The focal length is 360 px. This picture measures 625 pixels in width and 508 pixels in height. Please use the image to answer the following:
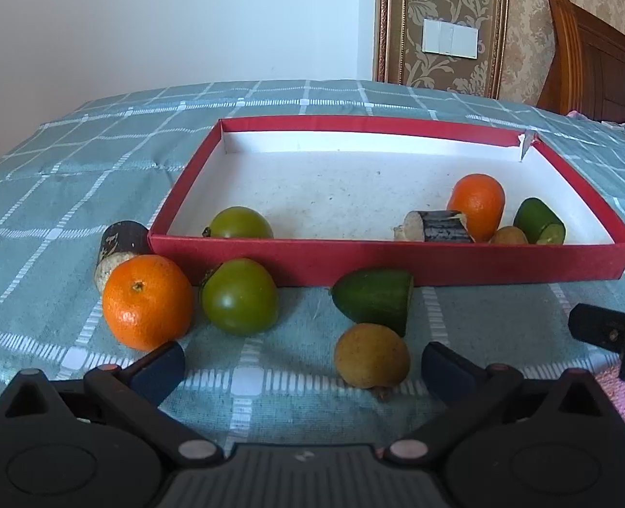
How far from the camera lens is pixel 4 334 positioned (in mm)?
143

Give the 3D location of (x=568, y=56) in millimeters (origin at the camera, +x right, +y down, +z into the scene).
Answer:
(755, -578, 737)

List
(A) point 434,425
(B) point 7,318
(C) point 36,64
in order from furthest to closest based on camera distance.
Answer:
(C) point 36,64 → (B) point 7,318 → (A) point 434,425

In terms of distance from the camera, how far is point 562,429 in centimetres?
5.6

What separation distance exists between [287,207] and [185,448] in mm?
190

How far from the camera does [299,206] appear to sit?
0.783 feet

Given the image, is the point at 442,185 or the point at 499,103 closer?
the point at 442,185

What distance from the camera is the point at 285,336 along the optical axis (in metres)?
0.158

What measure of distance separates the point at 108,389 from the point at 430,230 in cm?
15.0

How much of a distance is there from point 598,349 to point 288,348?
164mm

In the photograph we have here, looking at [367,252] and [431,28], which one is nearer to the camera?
[367,252]

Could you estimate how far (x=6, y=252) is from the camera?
0.201 metres

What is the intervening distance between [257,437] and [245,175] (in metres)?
0.206

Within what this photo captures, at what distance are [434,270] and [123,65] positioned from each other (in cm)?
82.4

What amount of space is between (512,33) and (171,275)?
1119 mm

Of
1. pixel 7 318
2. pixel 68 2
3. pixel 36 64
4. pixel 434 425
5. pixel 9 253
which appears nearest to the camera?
pixel 434 425

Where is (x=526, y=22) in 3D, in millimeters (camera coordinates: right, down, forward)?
(640, -688, 766)

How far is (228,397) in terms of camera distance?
13.2 cm

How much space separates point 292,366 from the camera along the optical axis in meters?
0.144

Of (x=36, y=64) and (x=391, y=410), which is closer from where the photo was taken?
(x=391, y=410)

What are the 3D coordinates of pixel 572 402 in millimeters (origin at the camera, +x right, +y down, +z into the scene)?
(72, 41, 74)

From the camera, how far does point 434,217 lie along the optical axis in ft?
0.564

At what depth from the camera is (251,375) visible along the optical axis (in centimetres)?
13.9
